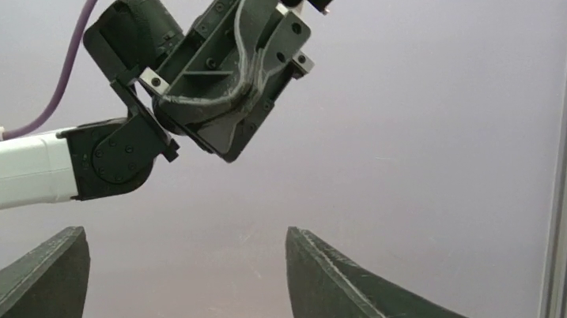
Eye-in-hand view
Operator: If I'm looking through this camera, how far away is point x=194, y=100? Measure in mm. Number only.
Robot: 268
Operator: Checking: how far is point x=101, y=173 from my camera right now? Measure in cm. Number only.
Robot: 37.4
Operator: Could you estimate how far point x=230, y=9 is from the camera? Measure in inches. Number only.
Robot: 12.6
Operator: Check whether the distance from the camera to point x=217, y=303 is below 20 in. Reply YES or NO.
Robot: NO
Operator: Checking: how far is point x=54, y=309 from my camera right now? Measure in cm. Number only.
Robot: 10.4
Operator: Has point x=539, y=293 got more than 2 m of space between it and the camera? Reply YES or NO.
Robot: NO
